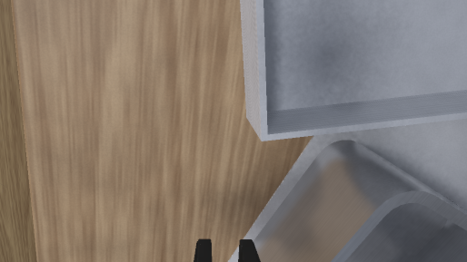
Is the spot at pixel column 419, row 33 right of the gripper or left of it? Right
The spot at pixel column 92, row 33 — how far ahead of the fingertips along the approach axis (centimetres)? ~5.6cm
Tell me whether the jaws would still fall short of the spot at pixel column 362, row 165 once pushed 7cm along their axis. No
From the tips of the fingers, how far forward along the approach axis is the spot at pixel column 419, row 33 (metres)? ~0.059m
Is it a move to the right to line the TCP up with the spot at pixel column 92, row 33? No
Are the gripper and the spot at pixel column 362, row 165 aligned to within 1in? No
